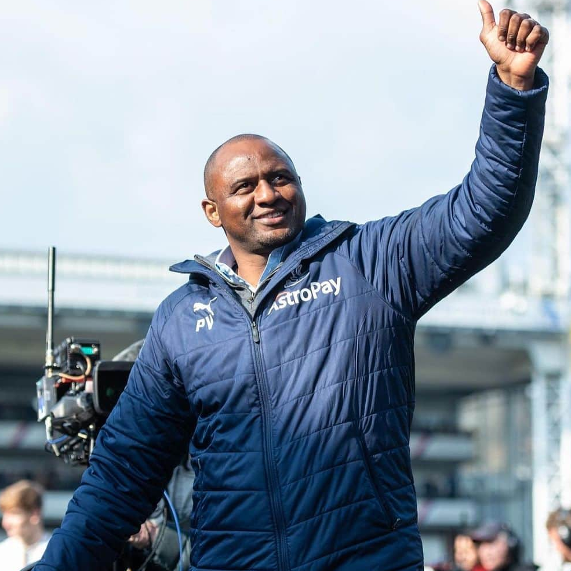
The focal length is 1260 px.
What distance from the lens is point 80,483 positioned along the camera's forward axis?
314 cm

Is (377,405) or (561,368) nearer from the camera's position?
(377,405)

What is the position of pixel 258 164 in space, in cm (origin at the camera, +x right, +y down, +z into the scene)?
(-6, -28, 295)

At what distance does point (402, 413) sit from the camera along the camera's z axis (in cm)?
274

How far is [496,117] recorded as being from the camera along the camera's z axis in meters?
2.54

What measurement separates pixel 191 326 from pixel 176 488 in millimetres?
1786

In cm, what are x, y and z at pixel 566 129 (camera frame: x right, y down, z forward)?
(545, -303, 2443)

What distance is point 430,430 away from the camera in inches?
1363

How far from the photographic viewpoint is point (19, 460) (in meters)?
33.0

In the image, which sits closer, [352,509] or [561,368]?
[352,509]

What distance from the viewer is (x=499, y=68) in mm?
2528

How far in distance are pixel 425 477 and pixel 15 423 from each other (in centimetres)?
1168

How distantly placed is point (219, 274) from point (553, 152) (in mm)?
22581

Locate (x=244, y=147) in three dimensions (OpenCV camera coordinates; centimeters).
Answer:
(-10, -33, 298)

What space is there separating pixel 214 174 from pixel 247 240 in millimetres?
187

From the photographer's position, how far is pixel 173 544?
14.6 ft

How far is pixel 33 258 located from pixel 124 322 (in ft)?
7.46

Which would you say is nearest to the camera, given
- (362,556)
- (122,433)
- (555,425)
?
(362,556)

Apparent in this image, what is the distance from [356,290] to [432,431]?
32287 millimetres

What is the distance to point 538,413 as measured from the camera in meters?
25.8

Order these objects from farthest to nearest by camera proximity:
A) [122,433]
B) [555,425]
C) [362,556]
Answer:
[555,425]
[122,433]
[362,556]

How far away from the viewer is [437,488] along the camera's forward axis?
34042 mm

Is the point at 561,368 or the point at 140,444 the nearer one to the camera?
the point at 140,444
